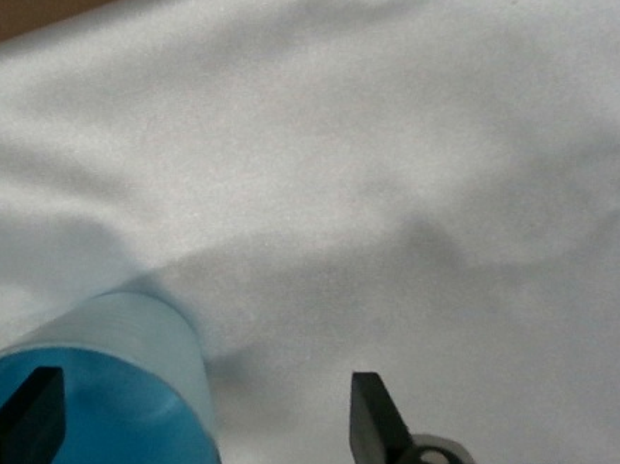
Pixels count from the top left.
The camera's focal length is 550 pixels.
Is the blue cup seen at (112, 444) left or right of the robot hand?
Left

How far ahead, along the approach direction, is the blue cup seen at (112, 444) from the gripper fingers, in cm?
3.6 centimeters

